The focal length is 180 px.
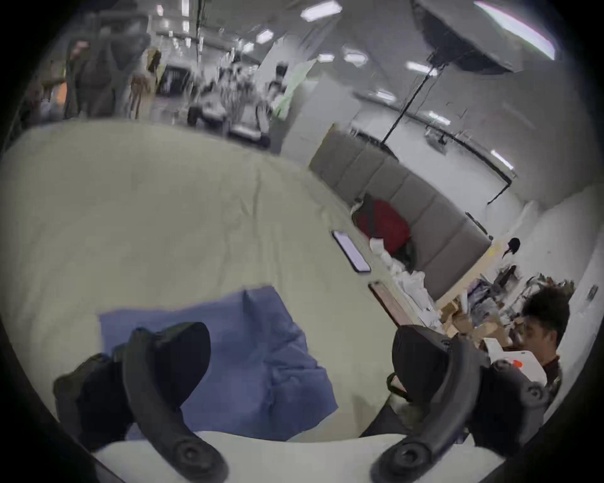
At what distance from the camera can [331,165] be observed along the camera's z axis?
1028mm

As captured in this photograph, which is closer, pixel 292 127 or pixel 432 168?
pixel 292 127

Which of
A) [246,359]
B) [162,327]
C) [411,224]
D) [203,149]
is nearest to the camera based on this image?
[162,327]

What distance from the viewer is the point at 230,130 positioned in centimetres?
227.9

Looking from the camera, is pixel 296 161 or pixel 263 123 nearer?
pixel 263 123

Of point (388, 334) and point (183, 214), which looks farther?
point (388, 334)

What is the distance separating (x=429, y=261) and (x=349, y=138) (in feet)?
2.639

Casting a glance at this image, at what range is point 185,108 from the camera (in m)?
2.491

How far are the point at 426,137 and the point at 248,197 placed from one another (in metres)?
6.606

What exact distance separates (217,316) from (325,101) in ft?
11.034

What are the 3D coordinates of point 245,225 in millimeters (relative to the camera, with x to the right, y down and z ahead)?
(-121, -35, 364)

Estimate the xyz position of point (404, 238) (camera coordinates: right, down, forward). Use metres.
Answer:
(0.420, -0.013, 0.662)

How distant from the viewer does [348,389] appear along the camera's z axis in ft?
0.662

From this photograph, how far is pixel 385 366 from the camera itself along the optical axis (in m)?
0.265

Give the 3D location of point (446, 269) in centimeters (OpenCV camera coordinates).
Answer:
(59.9, 11.6, 58.2)

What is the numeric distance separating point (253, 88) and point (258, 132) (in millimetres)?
717

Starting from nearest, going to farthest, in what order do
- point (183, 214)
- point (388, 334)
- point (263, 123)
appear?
point (183, 214) < point (388, 334) < point (263, 123)

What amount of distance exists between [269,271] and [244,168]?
460 millimetres

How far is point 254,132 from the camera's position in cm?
238.4

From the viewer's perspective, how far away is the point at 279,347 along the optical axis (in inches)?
7.75

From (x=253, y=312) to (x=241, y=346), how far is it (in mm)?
49

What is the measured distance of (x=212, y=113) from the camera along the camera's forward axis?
2396 millimetres

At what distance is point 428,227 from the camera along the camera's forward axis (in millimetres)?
647
